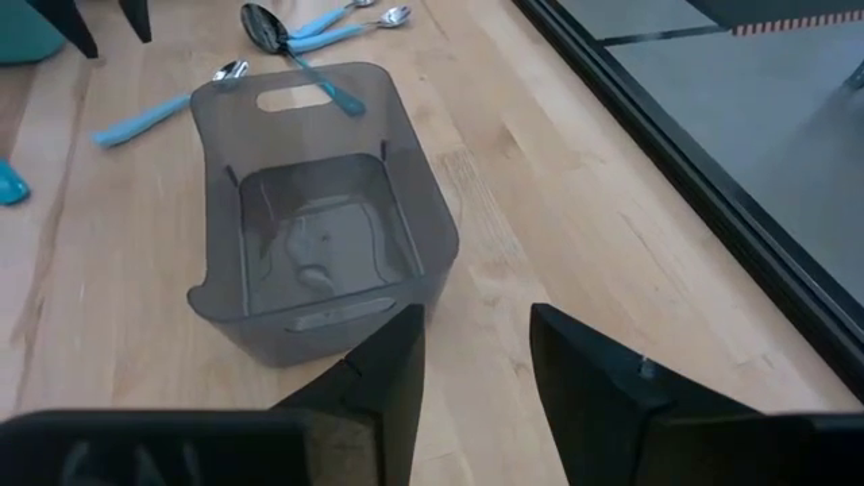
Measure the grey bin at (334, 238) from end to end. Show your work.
Physical span ≈ 14.8 cm
Edge pixels: (207, 230), (442, 196)
Span in the image = √((442 - 207)² + (230 - 196)²) = 237 px
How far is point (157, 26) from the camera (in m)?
0.483
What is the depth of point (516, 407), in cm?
26.5
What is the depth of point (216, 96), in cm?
30.2
